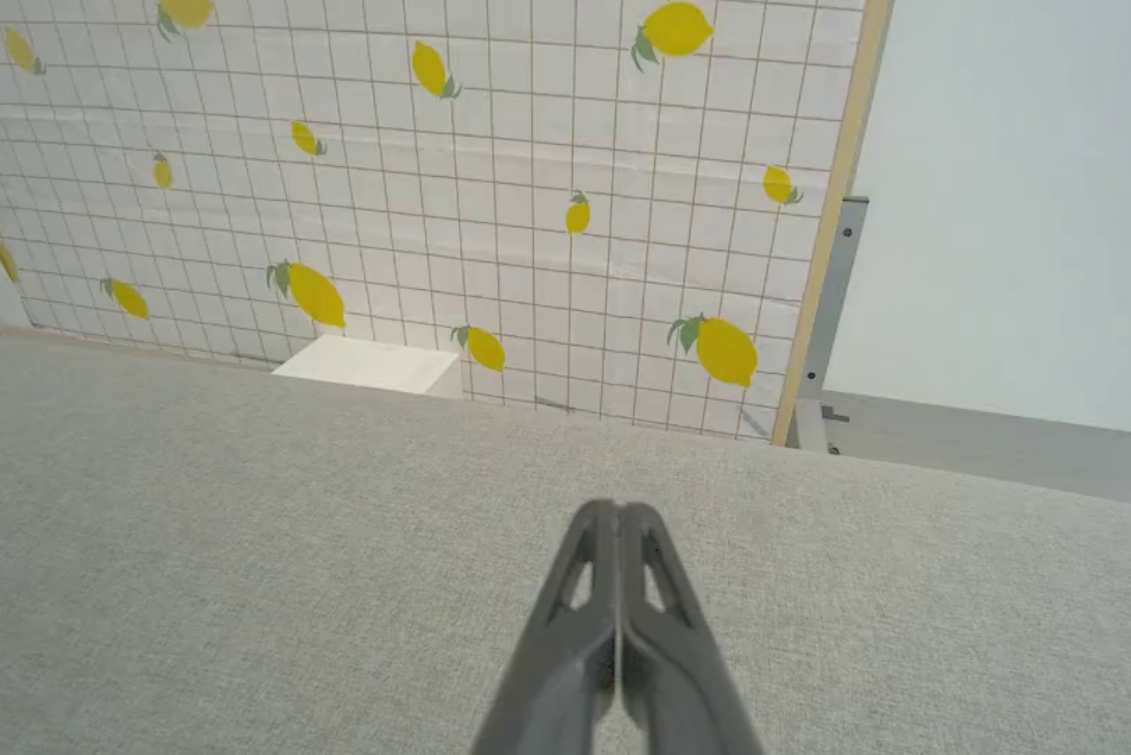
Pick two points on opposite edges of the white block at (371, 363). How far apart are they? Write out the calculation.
True size ≈ 23.9 cm
Endpoints: (297, 353), (459, 376)
Size in the image = √((459 - 297)² + (376 - 353)²) = 164 px
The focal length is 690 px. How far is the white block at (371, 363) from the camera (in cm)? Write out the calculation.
Depth = focal length · true size / size in the image = 690 · 23.9 / 164 = 100.6 cm
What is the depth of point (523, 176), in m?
0.847
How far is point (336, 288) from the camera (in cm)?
98.9
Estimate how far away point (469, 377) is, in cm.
102.7
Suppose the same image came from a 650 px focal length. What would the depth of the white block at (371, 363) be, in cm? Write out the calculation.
Depth = focal length · true size / size in the image = 650 · 23.9 / 164 = 94.7 cm
